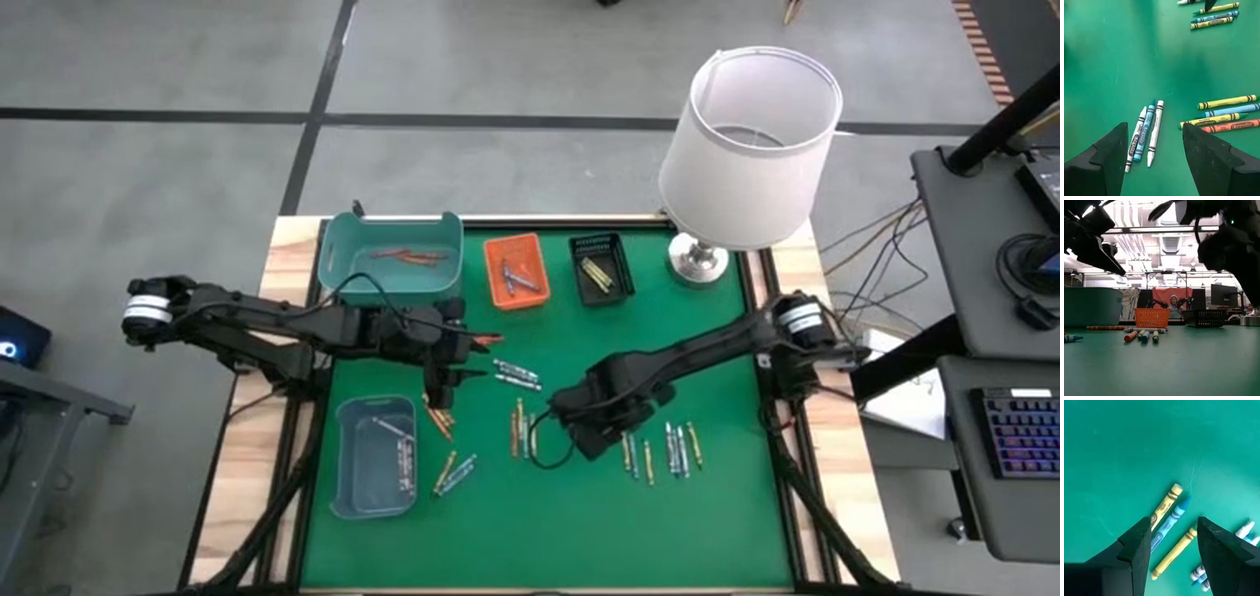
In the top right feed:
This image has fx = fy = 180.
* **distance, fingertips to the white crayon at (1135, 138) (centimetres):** 12.6
